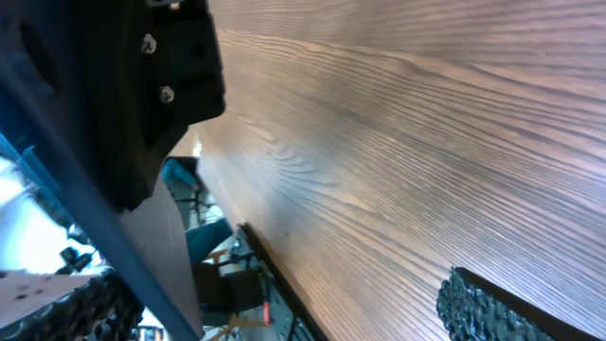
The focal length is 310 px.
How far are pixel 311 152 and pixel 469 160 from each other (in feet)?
0.736

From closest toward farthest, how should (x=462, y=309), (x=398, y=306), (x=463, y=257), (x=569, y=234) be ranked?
(x=462, y=309) → (x=569, y=234) → (x=463, y=257) → (x=398, y=306)

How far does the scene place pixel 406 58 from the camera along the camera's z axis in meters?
0.299

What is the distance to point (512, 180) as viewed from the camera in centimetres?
22.3

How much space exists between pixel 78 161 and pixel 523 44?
0.270 meters

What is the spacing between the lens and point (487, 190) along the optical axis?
23.8 cm

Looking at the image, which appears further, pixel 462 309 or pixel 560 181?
pixel 560 181

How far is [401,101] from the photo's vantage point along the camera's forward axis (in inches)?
12.02

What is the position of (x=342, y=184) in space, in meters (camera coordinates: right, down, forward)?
(0.052, 0.019, 0.382)

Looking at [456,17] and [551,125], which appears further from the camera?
[456,17]

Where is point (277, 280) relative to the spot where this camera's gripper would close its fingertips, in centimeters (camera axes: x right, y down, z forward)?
(-3.6, 14.6, 40.1)

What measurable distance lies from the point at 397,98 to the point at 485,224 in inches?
5.61

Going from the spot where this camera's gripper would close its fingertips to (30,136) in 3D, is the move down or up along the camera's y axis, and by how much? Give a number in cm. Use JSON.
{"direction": "up", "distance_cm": 4.1}

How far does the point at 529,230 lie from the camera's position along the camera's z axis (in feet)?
0.703

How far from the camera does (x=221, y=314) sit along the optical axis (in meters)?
0.443

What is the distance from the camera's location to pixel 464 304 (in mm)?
87

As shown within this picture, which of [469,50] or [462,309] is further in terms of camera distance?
[469,50]

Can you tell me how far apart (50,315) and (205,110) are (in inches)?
4.44

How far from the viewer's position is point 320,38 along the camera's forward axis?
1.363 feet

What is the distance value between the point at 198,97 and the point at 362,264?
0.278 metres

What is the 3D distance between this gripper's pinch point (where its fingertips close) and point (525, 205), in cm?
20.1

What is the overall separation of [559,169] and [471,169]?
0.058 meters

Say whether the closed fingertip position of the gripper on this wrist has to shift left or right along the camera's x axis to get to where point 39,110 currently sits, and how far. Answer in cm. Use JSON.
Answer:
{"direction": "left", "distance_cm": 4.6}

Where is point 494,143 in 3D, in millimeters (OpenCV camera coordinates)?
(148, -19, 233)

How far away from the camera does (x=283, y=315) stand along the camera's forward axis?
1.503ft

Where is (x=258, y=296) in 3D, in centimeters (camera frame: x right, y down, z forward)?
(-6.4, 20.0, 47.8)

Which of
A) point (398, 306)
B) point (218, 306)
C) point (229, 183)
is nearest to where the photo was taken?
point (398, 306)
